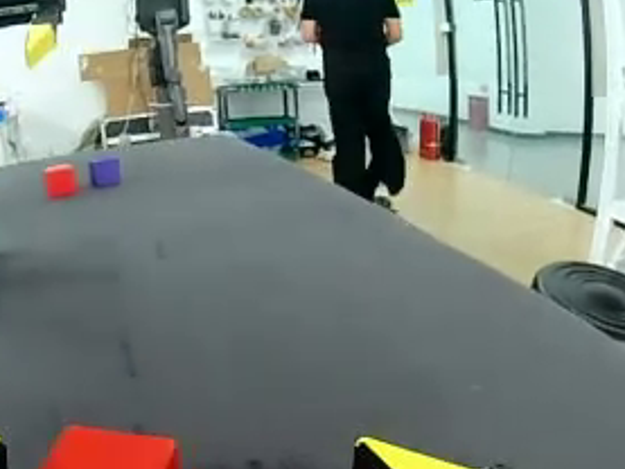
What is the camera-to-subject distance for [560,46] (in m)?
3.125

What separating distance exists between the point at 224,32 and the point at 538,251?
353.3 cm

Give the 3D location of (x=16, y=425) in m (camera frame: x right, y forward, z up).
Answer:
(-0.102, 0.135, -0.067)

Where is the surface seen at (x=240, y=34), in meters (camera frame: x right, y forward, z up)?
(-0.634, 4.480, 2.019)

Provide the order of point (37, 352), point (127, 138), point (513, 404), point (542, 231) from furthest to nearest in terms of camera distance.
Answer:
point (127, 138), point (542, 231), point (37, 352), point (513, 404)

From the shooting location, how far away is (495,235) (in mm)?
2634

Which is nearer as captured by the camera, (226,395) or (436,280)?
(226,395)

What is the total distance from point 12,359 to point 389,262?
211mm

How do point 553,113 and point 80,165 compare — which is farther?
point 553,113

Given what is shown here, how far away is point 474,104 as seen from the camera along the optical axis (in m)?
4.229

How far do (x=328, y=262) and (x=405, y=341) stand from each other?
9.2 cm

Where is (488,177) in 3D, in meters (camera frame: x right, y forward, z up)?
(1.579, 4.026, 0.522)

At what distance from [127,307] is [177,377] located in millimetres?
70

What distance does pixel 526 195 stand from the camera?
3.533 metres

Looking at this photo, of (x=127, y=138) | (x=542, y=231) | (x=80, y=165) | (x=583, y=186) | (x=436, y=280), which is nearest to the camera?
(x=436, y=280)

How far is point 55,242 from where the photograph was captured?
1.040 ft

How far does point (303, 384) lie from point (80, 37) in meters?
4.643

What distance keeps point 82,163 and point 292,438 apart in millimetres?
612

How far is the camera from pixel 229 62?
4.523 metres

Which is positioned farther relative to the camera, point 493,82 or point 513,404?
point 493,82

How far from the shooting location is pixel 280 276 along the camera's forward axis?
26.3 centimetres

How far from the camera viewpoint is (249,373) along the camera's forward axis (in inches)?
6.99

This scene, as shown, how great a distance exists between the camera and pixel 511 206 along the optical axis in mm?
3214
